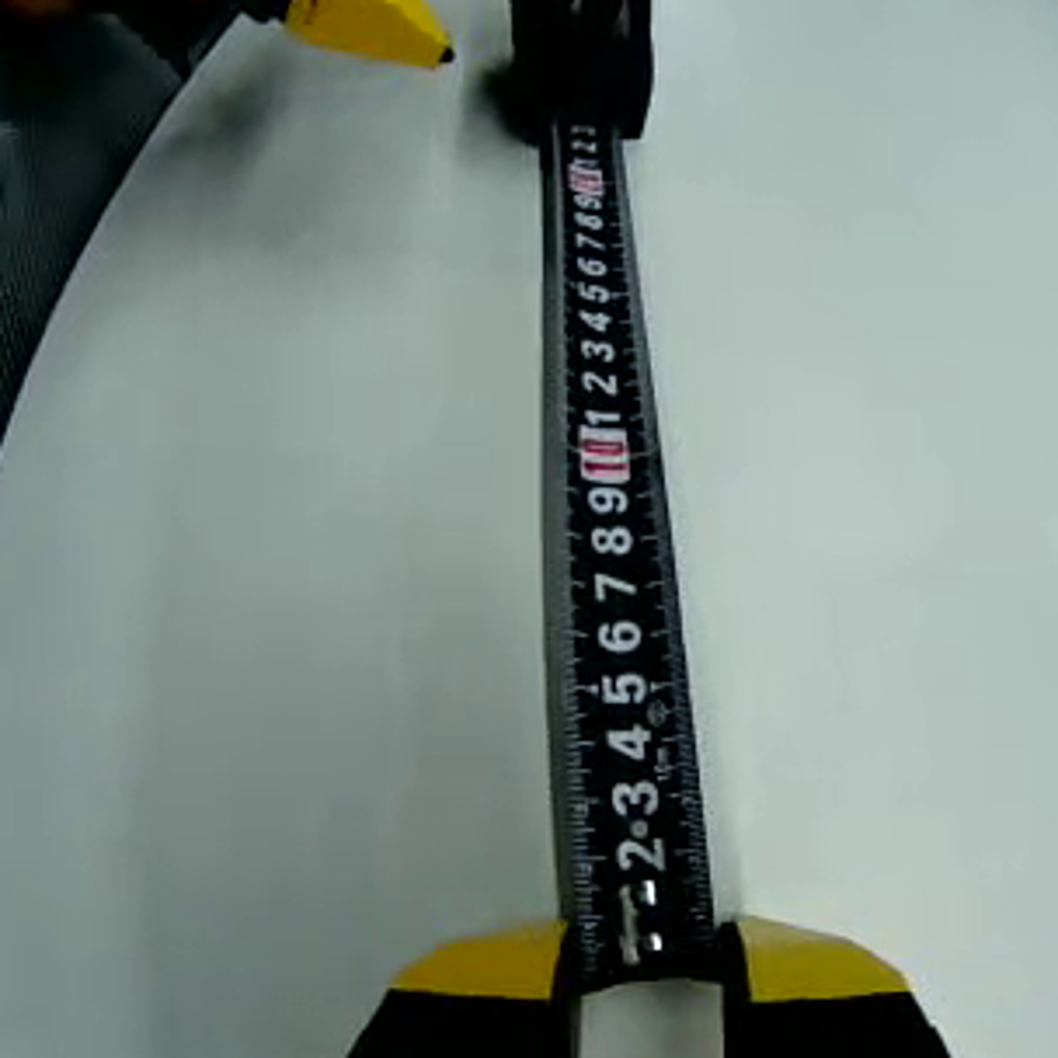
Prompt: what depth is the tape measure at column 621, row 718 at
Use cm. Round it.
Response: 13 cm.

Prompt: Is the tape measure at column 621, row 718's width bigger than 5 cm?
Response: no

